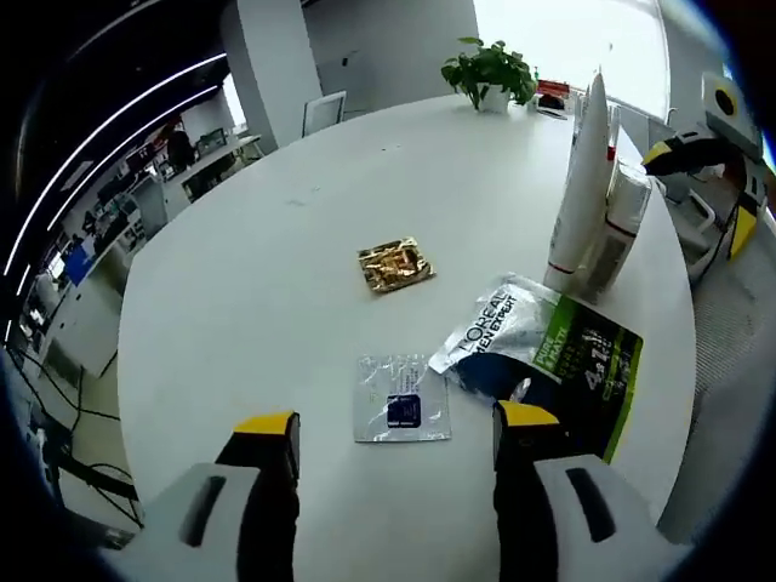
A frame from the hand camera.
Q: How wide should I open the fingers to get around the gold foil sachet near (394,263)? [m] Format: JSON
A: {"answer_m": 0.060}
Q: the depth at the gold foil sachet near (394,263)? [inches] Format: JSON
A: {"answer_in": 9.8}
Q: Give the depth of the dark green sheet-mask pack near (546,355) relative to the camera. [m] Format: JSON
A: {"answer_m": 0.158}
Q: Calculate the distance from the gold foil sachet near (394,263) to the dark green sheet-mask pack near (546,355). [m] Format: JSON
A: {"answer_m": 0.160}
